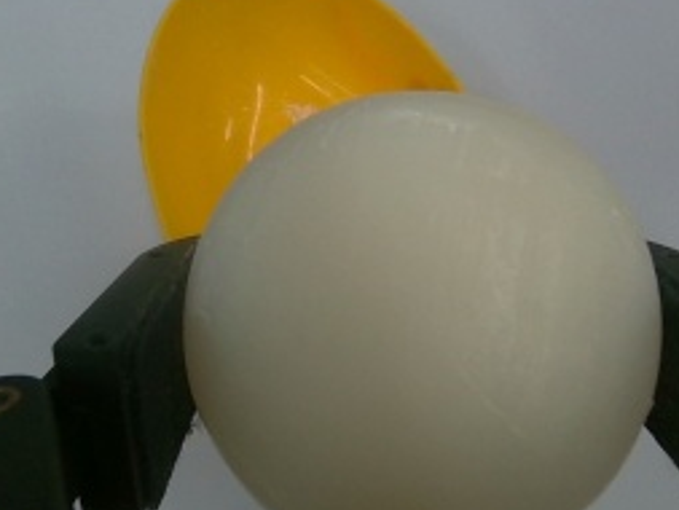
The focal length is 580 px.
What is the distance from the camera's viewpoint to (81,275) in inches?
7.30

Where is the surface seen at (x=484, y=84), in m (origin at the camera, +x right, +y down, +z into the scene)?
(0.048, -0.057, 0.191)

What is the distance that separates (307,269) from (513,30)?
156mm

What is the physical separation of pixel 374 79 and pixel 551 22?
8.3cm

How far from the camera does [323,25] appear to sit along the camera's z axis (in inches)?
5.91

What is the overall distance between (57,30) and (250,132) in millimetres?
101

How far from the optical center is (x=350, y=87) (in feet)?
0.509

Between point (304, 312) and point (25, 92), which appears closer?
point (304, 312)

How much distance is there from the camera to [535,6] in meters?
0.196

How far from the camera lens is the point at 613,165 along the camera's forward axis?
0.183 m

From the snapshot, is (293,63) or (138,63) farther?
(138,63)

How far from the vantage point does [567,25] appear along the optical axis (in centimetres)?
19.4

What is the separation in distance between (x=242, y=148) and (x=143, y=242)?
5.5cm

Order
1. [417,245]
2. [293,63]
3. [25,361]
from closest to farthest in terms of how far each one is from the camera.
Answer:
[417,245] < [293,63] < [25,361]

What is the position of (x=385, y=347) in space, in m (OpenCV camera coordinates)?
(0.006, 0.012, 0.073)

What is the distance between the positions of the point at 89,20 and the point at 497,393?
19.7 centimetres

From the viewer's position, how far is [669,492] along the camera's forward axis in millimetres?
163

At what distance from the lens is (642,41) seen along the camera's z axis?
0.191 meters

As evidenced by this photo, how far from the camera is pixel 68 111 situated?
198 mm

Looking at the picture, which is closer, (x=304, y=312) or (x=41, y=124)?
(x=304, y=312)

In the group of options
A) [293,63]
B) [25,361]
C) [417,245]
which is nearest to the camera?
[417,245]

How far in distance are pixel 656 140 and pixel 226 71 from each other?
136 millimetres

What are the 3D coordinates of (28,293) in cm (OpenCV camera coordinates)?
(-9.7, 1.2, 18.5)
